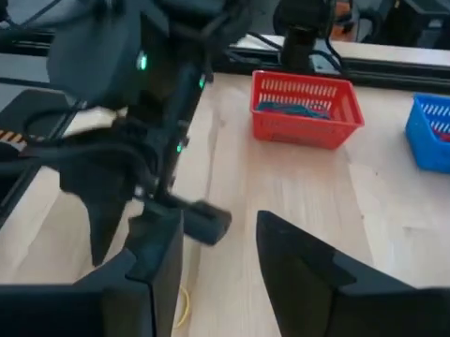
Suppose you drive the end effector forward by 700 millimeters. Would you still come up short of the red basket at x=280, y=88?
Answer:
Nope.
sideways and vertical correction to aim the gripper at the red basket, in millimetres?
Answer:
right by 131; up by 7
